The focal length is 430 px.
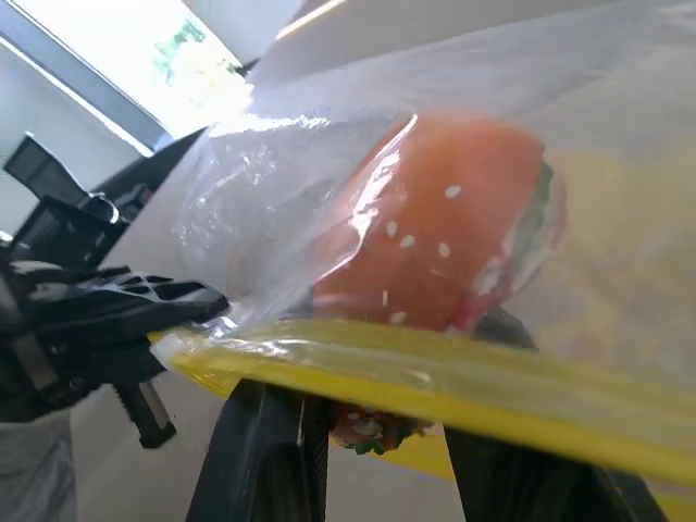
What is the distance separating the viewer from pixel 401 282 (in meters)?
0.071

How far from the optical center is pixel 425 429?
0.251ft

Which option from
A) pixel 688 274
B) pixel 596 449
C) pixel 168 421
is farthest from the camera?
pixel 168 421

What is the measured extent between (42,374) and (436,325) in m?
0.150

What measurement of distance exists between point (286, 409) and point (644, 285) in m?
0.141

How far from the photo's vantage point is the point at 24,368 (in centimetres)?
15.1

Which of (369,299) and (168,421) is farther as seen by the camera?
(168,421)

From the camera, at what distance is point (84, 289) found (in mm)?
157

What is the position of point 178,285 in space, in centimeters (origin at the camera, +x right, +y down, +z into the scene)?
(-6.4, 0.9, 16.6)

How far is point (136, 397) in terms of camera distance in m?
0.187

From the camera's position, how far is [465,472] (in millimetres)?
67

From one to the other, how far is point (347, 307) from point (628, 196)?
149 mm

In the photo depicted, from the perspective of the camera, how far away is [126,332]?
14.7 centimetres

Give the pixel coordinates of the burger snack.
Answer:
(435, 235)

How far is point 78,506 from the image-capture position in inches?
12.06

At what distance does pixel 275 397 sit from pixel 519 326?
4.1cm

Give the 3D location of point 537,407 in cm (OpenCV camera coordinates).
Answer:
(2.8, 2.1, 6.1)
